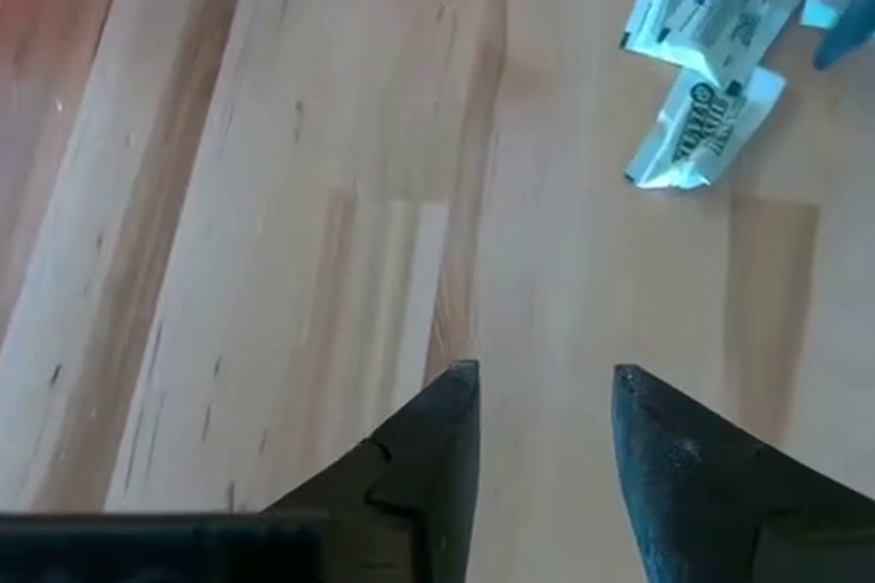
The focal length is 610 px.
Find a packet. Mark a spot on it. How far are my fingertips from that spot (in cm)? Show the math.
Where the fingertips would meet: at (555, 398), depth ≈ 11.0 cm
Packet: at (709, 117), depth ≈ 21.2 cm
Ahead = object depth - fingertip depth = 21.2 - 11.0 = 10.2 cm
Right of the fingertips ≈ 6.4 cm
Down from the fingertips ≈ -7.9 cm
Total distance = sqrt(ahead^2 + right^2 + down^2) = sqrt(10.2^2 + 6.4^2 + (-7.9)^2) = 14.4 cm
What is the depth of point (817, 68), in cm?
22.4
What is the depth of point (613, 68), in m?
0.221
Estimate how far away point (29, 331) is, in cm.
19.1
